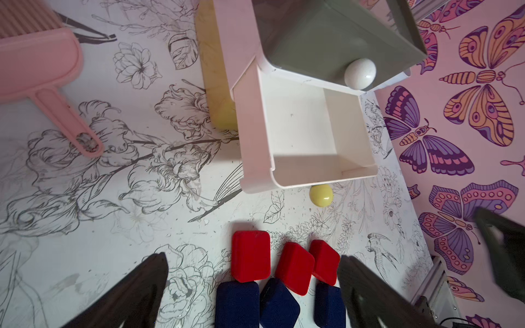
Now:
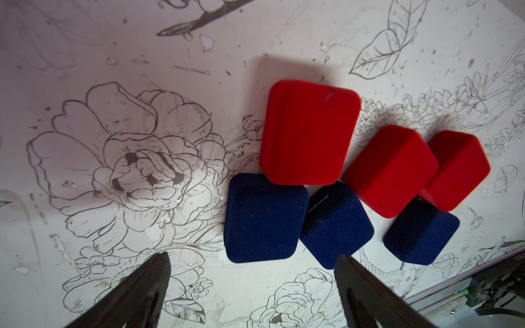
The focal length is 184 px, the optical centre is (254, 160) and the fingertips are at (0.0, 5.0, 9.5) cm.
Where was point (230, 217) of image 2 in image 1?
[218, 315]
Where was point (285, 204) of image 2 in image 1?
[247, 295]
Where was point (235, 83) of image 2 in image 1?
[217, 235]
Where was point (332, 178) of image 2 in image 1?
[267, 275]
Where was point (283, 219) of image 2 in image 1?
[248, 305]
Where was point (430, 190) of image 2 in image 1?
[317, 272]
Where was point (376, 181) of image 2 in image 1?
[289, 273]
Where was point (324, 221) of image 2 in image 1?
[270, 302]
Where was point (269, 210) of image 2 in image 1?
[239, 301]
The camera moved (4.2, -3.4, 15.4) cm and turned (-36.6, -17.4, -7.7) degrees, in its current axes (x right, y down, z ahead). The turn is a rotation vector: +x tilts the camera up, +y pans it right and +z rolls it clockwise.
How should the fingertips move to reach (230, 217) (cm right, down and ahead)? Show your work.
Same point in image 1: (218, 315)
Lens distortion: small, but non-square pixels can throw off triangulation
Estimated depth ≈ 12.2 cm
Right of the camera ≈ -1.6 cm
Down from the camera ≈ 3.5 cm
From the fingertips = (right, down, depth) − fingertips = (-1.6, 3.5, 12.2) − (0.0, 5.0, 9.5) = (-1.6, -1.5, 2.7) cm
Would the fingertips close on that exact spot? no
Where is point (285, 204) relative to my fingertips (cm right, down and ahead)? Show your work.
Same point in image 1: (247, 295)
Lens distortion: small, but non-square pixels can throw off triangulation
Estimated depth ≈ 12.2 cm
Right of the camera ≈ 2.0 cm
Down from the camera ≈ 2.7 cm
From the fingertips = (right, down, depth) − fingertips = (2.0, 2.7, 12.2) − (0.0, 5.0, 9.5) = (2.0, -2.3, 2.7) cm
Would the fingertips close on that exact spot? no
